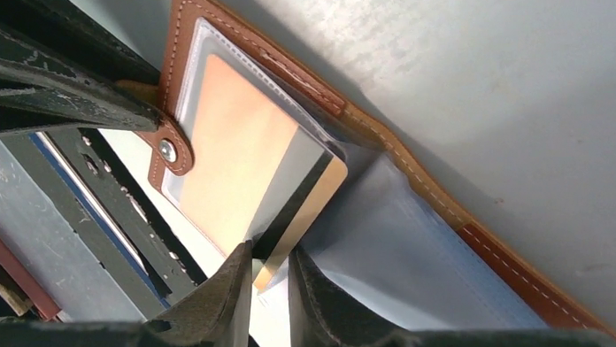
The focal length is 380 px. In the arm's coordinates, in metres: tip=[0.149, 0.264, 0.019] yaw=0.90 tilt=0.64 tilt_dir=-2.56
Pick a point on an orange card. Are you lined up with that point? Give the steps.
Orange card: at (240, 162)
Going straight down, the gripper lands at: (269, 249)
Gap right in the image ≈ -0.010 m
Gap up in the image ≈ 0.038 m
Image right, in the arm's axes = (cos(yaw), sin(yaw)) = (cos(0.90), sin(0.90)) = (0.622, 0.783)
Image up, in the arm's axes = (-sin(yaw), cos(yaw)) = (-0.783, 0.622)
Move = gap right · image right + gap up · image up = -0.010 · (0.622, 0.783) + 0.038 · (-0.783, 0.622) = (-0.036, 0.016) m
Goal = tip + move = (0.149, 0.264) + (-0.036, 0.016) = (0.113, 0.280) m
Distance to move = √((-0.036)² + 0.016²) = 0.039 m
Lined up (within 0.02 m)? 0.039 ≥ 0.02, so no
